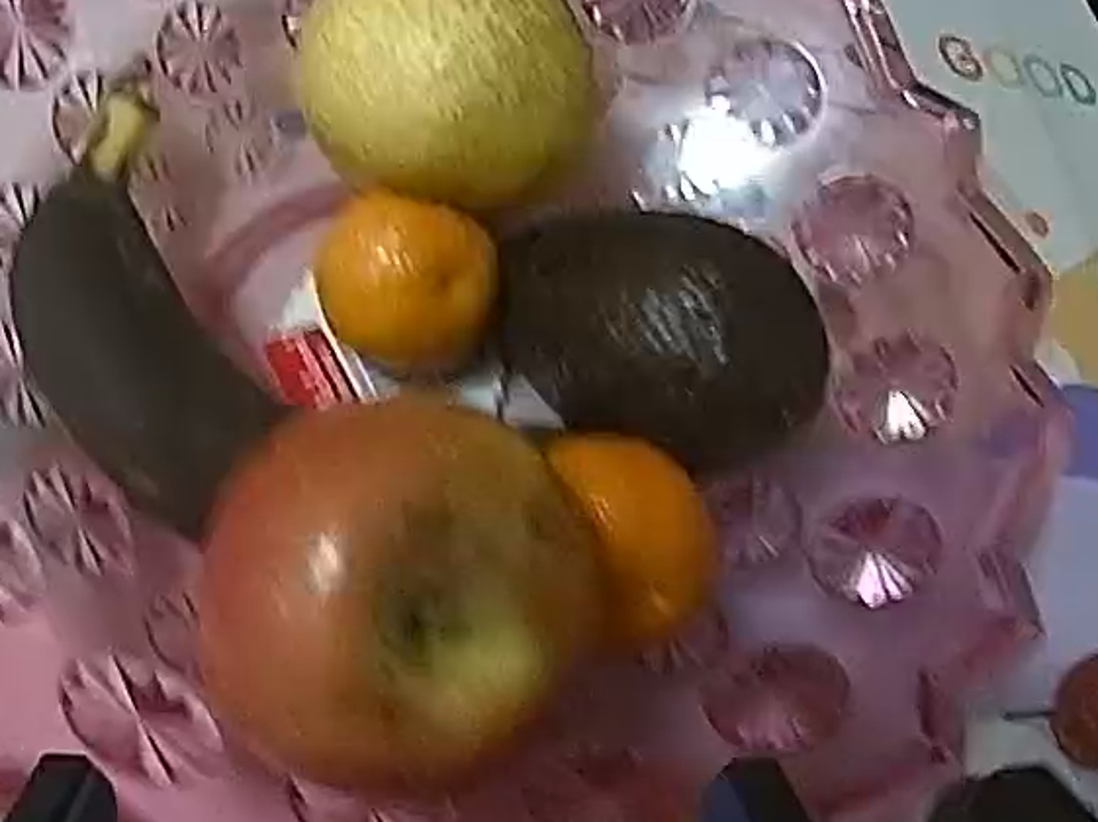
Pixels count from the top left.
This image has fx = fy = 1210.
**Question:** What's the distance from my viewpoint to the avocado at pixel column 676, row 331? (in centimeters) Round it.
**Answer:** Approximately 23 cm.

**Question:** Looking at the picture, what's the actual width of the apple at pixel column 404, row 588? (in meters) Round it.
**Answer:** Approximately 0.06 m.

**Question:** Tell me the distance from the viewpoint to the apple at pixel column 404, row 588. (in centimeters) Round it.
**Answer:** Approximately 17 cm.

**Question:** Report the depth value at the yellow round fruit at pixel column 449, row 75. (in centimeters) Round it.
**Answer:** Approximately 23 cm.

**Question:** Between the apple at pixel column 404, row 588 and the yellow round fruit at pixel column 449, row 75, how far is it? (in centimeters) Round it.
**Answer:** Approximately 11 cm.

